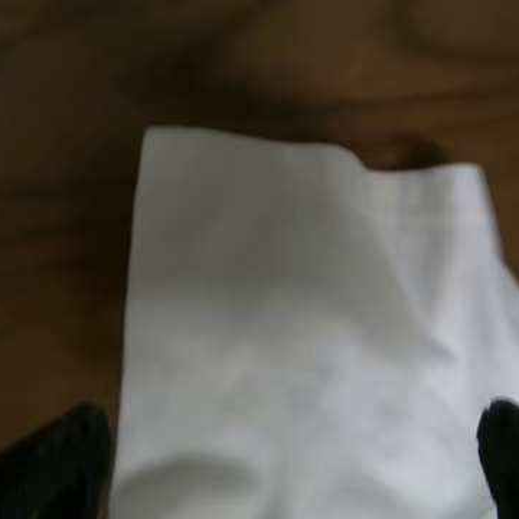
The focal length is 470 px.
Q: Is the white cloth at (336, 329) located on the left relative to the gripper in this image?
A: no
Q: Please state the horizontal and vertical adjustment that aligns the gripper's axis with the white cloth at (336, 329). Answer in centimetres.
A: 1.6 cm right and 2.7 cm down
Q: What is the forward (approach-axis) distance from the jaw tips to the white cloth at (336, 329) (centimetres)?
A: ~7.3 cm
